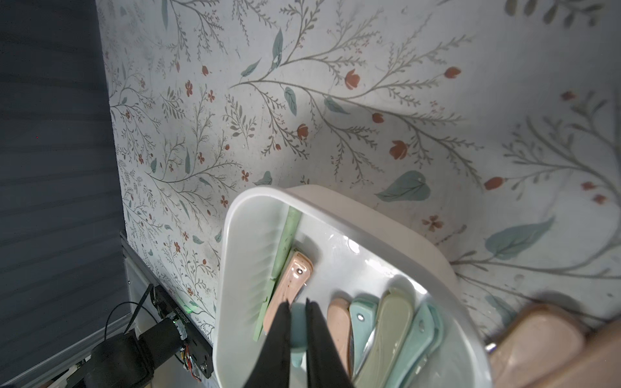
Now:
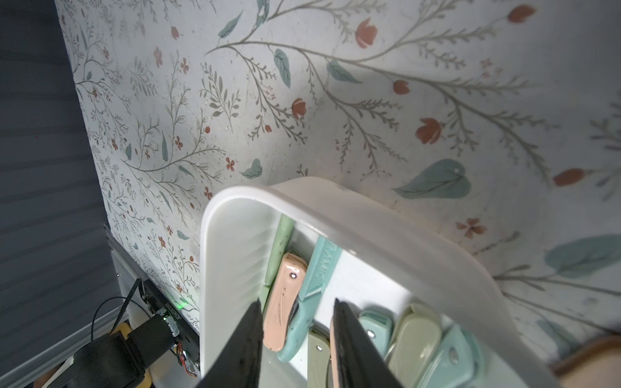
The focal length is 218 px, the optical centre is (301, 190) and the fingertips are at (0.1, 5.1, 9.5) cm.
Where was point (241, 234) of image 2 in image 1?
[254, 231]
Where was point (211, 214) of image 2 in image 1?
[233, 211]
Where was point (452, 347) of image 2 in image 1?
[420, 319]
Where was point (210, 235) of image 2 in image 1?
[231, 231]
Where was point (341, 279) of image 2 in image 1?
[336, 271]
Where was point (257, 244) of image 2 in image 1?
[267, 242]
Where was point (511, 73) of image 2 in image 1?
[450, 110]
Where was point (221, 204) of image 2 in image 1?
[242, 202]
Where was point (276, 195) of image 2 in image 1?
[289, 194]
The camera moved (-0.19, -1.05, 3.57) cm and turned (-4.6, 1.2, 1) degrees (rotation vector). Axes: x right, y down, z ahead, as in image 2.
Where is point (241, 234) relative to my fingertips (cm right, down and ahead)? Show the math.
Match in image 1: (254, 231)
Lens distortion: small
With the camera's turn undone = (254, 231) rotated by (4.6, -1.2, -1) degrees = (250, 214)
Shift in y = 214 - 234 = -20 px
Pixels from centre = 214 - 190 = 24 px
Depth = (focal length × move down - pixels from centre × move ahead) / shift = (218 × (-1.05) - 24 × 3.57) / (-20) = (-228.9 - 85.68) / (-20) = -314.58 / (-20) = 15.7 cm
Right of the camera ≈ -4.3 cm
Down from the camera ≈ 3.0 cm
From the fingertips = (right, down, depth) - fingertips = (-4.3, 3.0, 15.7) - (0.1, 5.1, 9.5) = (-4.4, -2.1, 6.2) cm
Would the fingertips close on that exact spot? no
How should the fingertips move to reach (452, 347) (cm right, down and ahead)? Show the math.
Match in image 1: (420, 319)
Lens distortion: small
With the camera's turn undone = (420, 319) rotated by (4.6, -1.2, -1) degrees = (411, 293)
Shift in y = 293 - 347 = -54 px
Pixels from centre = 293 - 190 = 103 px
Depth = (focal length × move down - pixels from centre × move ahead) / shift = (218 × (-1.05) - 103 × 3.57) / (-54) = (-228.9 - 367.71) / (-54) = -596.61 / (-54) = 11.0 cm
Right of the camera ≈ 7.6 cm
Down from the camera ≈ 7.4 cm
From the fingertips = (right, down, depth) - fingertips = (7.6, 7.4, 11.0) - (0.1, 5.1, 9.5) = (7.5, 2.3, 1.5) cm
Would the fingertips close on that exact spot? no
